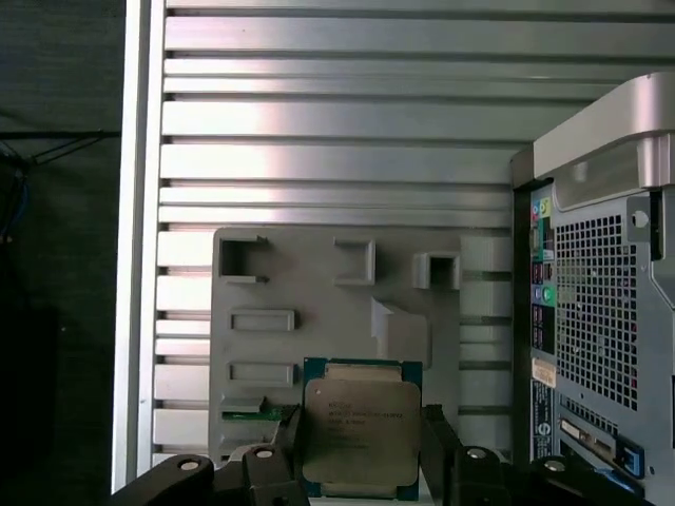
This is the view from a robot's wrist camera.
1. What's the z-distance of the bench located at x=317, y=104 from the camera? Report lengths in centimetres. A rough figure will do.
38
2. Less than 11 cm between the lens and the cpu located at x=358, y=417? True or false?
False
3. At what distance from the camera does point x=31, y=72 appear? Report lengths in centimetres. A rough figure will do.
126
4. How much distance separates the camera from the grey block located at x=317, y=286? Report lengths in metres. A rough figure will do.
0.37
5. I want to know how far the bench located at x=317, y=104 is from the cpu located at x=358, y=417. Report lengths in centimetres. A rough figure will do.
30
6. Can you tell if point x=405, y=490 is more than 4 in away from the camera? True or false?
True
